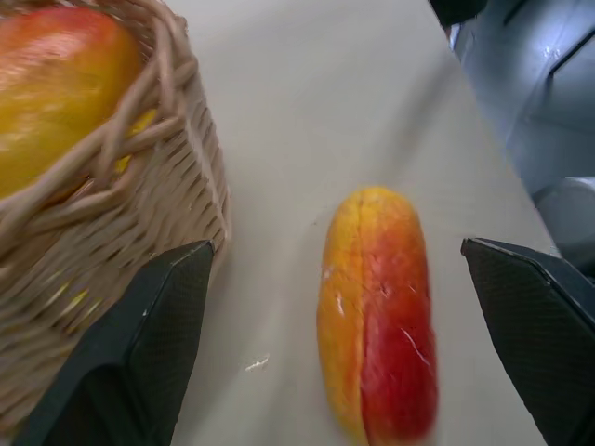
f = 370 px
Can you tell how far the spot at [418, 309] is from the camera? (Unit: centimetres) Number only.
14.6
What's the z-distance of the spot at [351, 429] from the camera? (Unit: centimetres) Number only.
13.0
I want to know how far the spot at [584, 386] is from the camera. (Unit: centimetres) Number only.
6.1
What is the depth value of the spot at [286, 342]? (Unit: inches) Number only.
6.7
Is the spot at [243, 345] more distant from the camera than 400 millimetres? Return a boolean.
False
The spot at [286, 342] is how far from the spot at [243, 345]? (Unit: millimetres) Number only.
20
